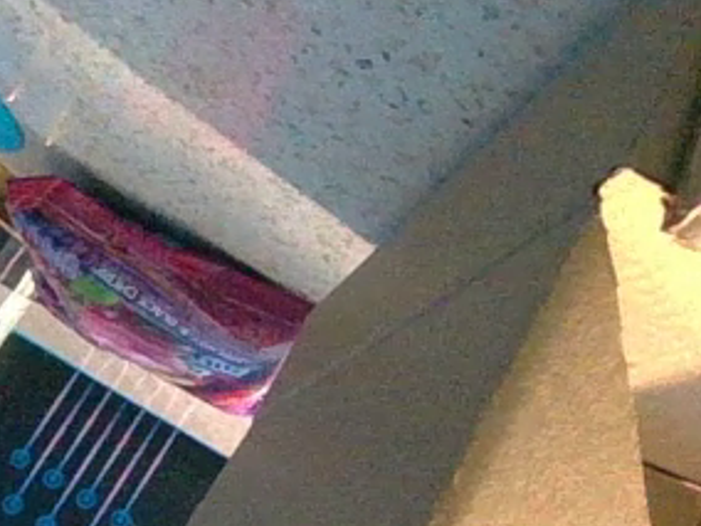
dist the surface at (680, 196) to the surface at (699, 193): 0.2 centimeters.
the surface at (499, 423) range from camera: 10.7 centimeters.
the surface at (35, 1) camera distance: 27.4 centimeters.
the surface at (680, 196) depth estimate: 10.2 centimeters.
